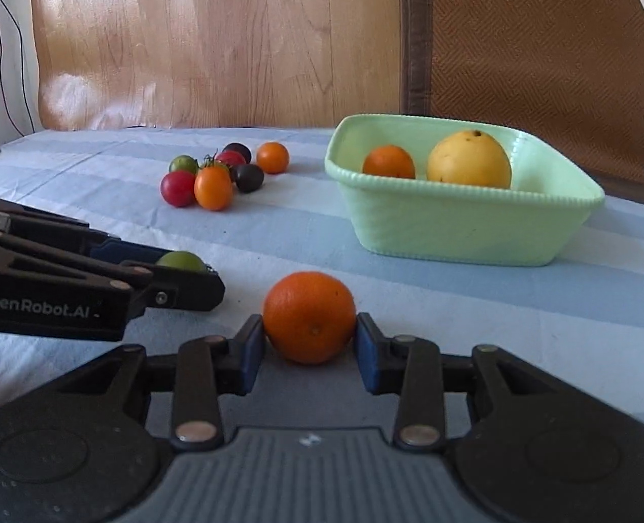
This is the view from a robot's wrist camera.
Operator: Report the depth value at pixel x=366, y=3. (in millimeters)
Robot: 381mm
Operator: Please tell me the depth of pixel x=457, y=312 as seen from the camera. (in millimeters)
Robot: 180mm
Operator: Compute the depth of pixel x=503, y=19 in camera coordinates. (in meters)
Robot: 0.329m
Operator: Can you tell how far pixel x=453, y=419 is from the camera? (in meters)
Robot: 0.118m
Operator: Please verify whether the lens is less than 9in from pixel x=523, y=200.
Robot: yes
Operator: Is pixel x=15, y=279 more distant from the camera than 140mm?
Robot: no
